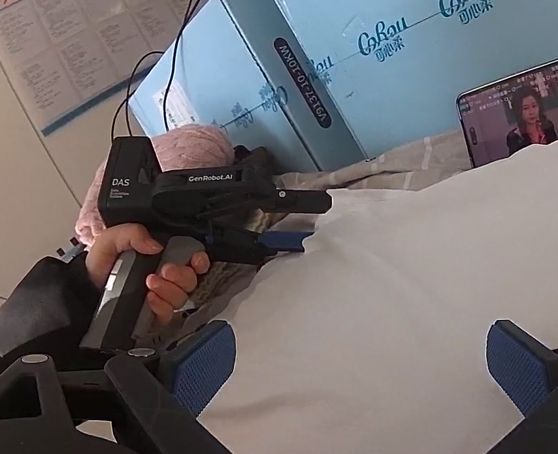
Question: Tell me the distance from the camera to point (x=260, y=40). Use a full sentence.
Answer: The estimated depth of point (x=260, y=40) from the camera is 518 mm.

Question: Let me know whether point (x=140, y=14) is farther from the camera than 3700 mm. Answer yes or no.
Answer: No

Question: How far off is point (x=281, y=391) from whoever took this picture? Use a full sentence.
Answer: Point (x=281, y=391) appears at a camera distance of 256 mm.

Question: Out of point (x=10, y=224) and point (x=106, y=222), which is closer in? Use a full sentence.
Answer: Of point (x=10, y=224) and point (x=106, y=222), the one in front from the camera's view is point (x=106, y=222).

Question: What's the camera depth reading for point (x=117, y=44)? Use a full sentence.
Answer: Point (x=117, y=44) has a depth from the camera of 2260 mm.

Question: Tell me the distance from the camera to point (x=268, y=41). Use a full sentence.
Answer: Relative to the camera, point (x=268, y=41) sits at a depth of 524 mm.

Question: In three-dimensional space, how far apart are point (x=117, y=44) and point (x=260, y=40)? Use a full sentence.
Answer: A string stretched from point (x=117, y=44) to point (x=260, y=40) would measure 2044 mm.

